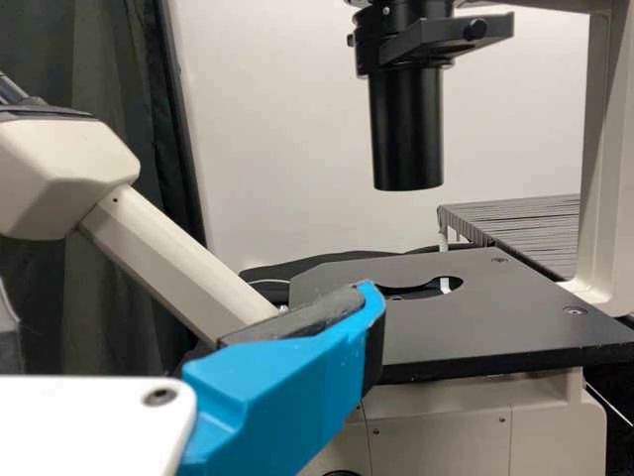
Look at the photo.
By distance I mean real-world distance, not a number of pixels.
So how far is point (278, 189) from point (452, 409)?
About 80.5 centimeters apart.

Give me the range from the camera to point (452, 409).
Estimated at 32.5 centimeters.

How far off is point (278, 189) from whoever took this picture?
Roughly 107.3 centimeters from the viewpoint.

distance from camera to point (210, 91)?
Estimated at 103.2 centimeters.

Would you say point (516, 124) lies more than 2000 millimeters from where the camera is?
no

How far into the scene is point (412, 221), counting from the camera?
Close to 107.5 centimeters.

